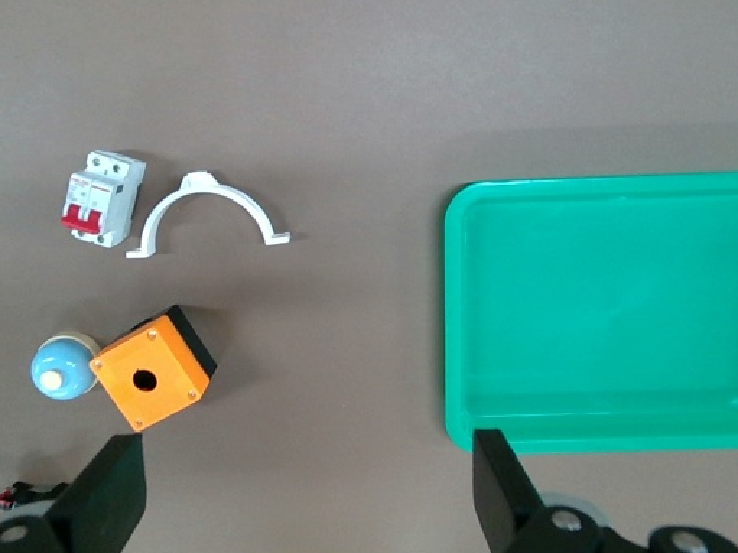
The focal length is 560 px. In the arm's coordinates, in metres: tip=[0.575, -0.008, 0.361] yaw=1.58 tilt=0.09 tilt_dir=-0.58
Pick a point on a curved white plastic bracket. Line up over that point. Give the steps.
Curved white plastic bracket: at (195, 184)
Where the gripper would land: (349, 227)
Offset right in the image ≈ -0.138 m
Offset up in the image ≈ 0.042 m
Image right, in the arm's axes = (cos(yaw), sin(yaw)) = (cos(1.58), sin(1.58)) = (-0.009, 1.000)
Image up, in the arm's axes = (-sin(yaw), cos(yaw)) = (-1.000, -0.009)
Move = offset right × image right + offset up × image up = -0.138 × (-0.009, 1.000) + 0.042 × (-1.000, -0.009) = (-0.041, -0.138) m
New position = tip + move = (0.575, -0.008) + (-0.041, -0.138) = (0.534, -0.146) m
Length of the move = √((-0.041)² + (-0.138)²) = 0.144 m
Lined up before the move (within 0.02 m)? 0.144 ≥ 0.02, so no
